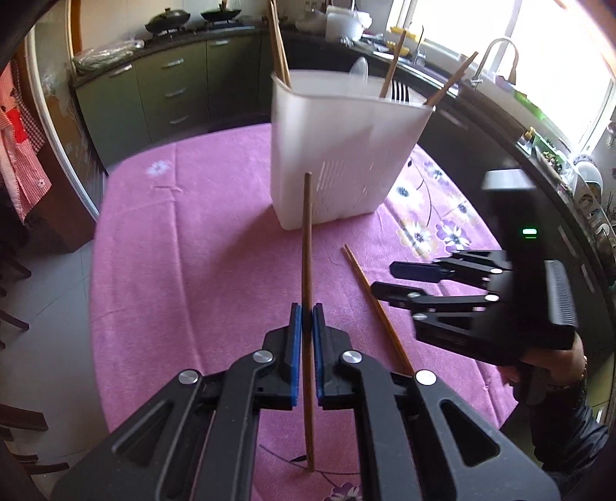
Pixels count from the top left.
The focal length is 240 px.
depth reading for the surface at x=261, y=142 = 13.9 inches.
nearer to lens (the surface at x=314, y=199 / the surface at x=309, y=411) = The surface at x=309, y=411.
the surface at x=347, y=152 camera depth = 7.4 inches.
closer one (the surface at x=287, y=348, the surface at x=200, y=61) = The surface at x=287, y=348.
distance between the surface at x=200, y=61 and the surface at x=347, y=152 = 62.9 inches.
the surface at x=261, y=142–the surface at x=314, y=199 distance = 7.7 inches.
